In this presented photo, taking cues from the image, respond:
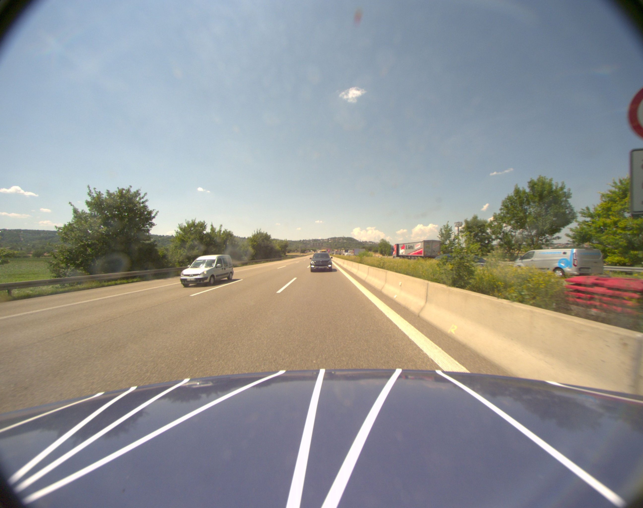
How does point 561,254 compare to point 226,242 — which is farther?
point 226,242

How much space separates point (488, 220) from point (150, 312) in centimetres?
3981

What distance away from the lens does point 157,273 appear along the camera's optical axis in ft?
61.0

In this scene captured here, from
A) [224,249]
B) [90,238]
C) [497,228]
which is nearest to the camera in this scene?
[90,238]

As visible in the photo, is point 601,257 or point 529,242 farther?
point 529,242

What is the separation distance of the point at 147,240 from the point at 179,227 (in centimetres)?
857

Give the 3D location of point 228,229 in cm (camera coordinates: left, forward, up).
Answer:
(1749, 4174, 496)

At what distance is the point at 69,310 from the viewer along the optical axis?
8.05 m

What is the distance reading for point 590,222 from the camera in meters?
20.9

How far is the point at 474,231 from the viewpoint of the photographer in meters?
36.5

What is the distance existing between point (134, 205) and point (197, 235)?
10830 millimetres

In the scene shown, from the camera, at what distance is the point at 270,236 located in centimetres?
6872

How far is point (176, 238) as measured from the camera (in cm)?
3022

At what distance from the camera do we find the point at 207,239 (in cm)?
3114

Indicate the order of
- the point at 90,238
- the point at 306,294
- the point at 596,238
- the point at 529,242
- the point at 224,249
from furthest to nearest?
the point at 224,249, the point at 529,242, the point at 596,238, the point at 90,238, the point at 306,294

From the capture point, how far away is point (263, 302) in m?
8.15

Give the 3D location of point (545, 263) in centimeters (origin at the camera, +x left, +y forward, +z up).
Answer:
(-1551, 1571, -50)

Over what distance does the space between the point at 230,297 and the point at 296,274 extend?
981cm

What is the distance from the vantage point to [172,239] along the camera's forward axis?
2908 cm

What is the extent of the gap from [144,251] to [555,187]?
41.0 meters

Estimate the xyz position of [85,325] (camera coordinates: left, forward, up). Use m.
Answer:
(6.33, 6.04, -1.85)

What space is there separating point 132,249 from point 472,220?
149ft

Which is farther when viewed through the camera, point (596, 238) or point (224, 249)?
point (224, 249)
